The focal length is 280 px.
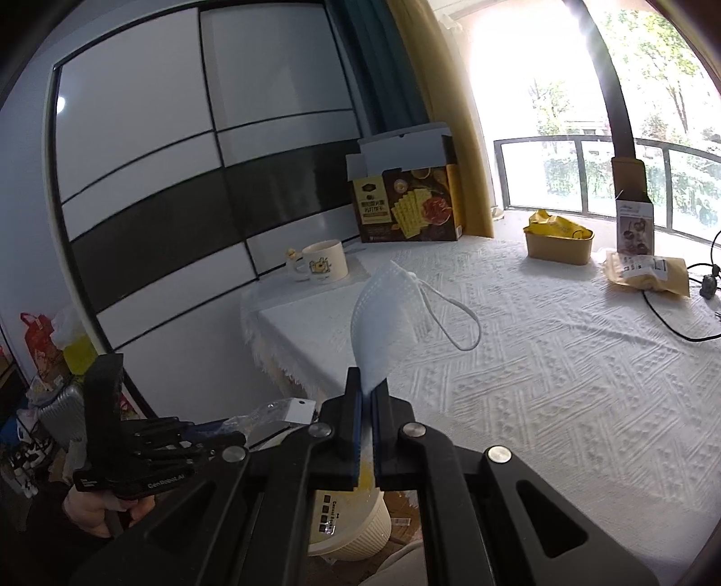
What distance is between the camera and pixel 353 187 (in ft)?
2.72

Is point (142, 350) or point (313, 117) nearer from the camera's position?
point (142, 350)

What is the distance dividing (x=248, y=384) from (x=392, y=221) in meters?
0.73

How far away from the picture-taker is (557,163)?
63.26 inches

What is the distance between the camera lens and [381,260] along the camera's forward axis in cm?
70.2

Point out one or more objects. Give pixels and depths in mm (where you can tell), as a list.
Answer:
- bin (356, 531): 253 mm
- black cable (668, 326)
- cracker box (405, 202): 758 mm
- tan pouch (648, 270)
- cream mug (322, 266): 622 mm
- white cloth (563, 360): 245 mm

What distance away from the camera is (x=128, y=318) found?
2.012 feet

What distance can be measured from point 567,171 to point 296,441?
8.055 feet

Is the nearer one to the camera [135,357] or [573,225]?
[573,225]

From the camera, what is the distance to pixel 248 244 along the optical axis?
80.2cm

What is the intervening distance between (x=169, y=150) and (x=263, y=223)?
1.330ft

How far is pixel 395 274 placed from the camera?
0.408ft

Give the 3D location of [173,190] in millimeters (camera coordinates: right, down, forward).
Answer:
(-554, -326, 617)

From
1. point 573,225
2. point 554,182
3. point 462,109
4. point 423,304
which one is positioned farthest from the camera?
point 554,182

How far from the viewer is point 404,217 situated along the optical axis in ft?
2.58

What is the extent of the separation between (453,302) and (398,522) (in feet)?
1.53

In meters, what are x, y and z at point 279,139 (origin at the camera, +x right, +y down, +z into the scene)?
(-0.281, -0.538, 0.773)

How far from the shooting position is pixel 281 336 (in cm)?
46.9
